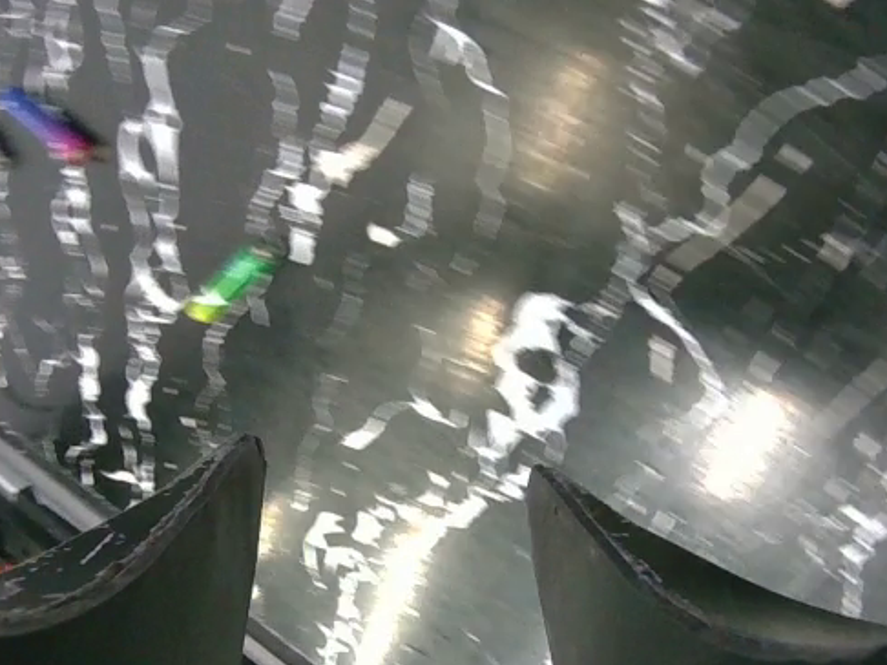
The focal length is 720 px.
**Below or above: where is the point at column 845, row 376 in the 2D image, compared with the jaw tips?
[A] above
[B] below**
A

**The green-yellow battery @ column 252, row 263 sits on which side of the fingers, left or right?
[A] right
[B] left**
B

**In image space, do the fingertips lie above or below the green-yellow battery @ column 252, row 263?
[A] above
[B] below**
B

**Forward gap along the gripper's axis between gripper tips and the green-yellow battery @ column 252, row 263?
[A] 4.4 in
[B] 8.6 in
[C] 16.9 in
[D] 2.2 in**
A

